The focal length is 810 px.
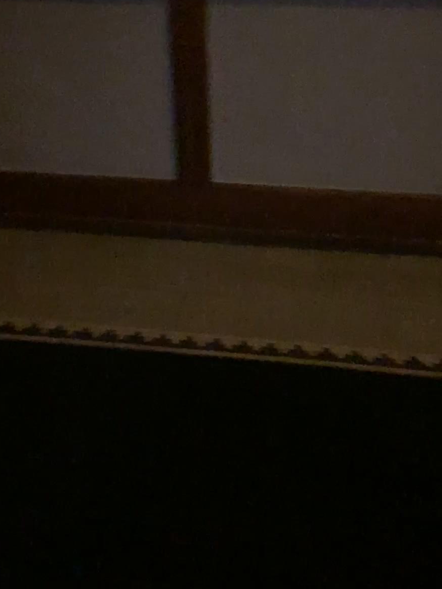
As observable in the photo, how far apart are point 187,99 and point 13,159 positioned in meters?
0.70

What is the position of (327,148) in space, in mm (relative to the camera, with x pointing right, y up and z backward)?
(346, 474, -2597)

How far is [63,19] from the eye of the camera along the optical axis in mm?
2499

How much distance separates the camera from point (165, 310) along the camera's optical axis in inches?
98.0

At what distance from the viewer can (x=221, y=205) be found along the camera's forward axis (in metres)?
2.76

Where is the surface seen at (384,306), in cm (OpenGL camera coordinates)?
(50, -4, -248)

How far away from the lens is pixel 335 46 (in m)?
2.40

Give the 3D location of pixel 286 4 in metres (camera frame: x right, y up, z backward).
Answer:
(0.19, 0.86, -2.35)

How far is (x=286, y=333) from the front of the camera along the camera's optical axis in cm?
238

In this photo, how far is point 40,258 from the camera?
108 inches

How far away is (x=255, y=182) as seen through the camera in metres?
2.71

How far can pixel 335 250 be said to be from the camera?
275cm

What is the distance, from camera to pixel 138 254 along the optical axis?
109 inches
